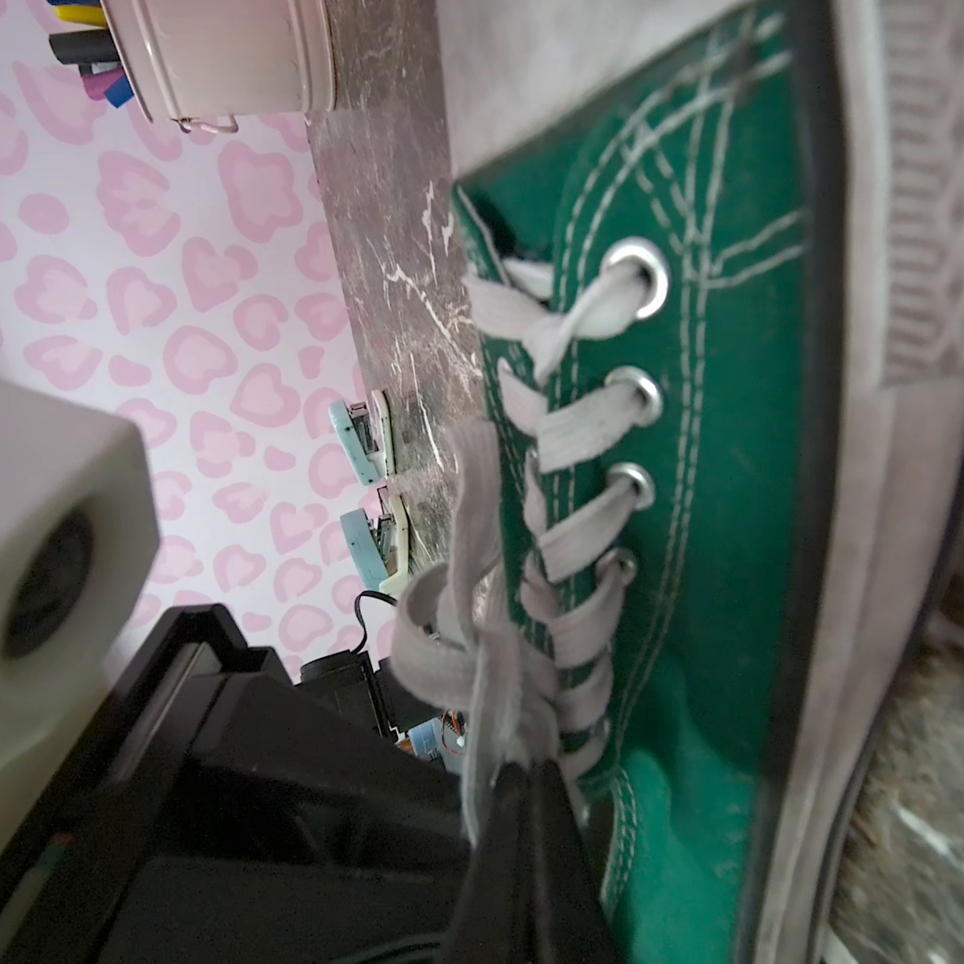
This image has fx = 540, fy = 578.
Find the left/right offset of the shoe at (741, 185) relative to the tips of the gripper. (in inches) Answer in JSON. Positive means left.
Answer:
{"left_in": -1}
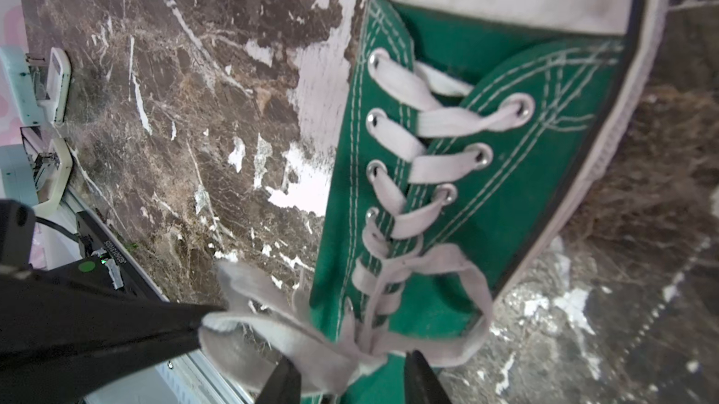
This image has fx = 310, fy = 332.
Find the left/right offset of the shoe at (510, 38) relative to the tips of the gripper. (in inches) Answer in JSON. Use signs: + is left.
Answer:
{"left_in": -2}
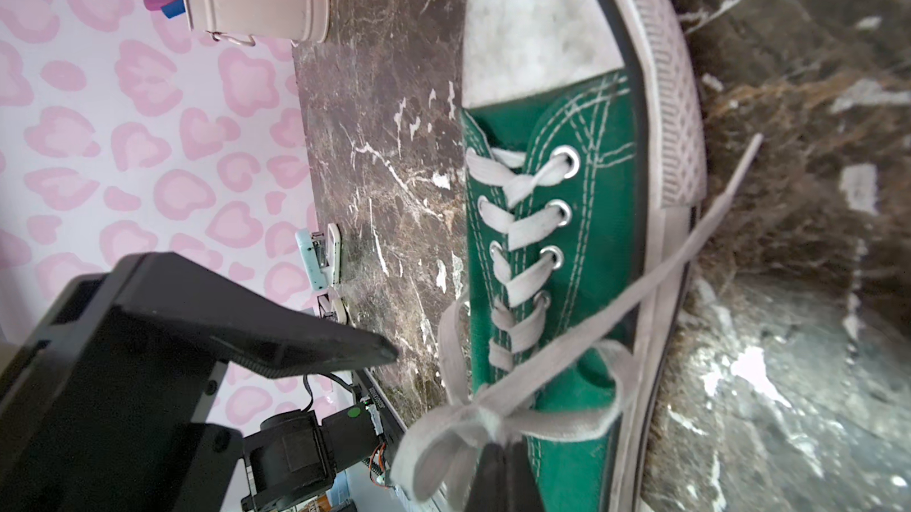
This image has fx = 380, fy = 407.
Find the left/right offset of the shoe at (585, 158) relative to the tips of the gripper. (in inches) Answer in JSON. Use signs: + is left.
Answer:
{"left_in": -1}
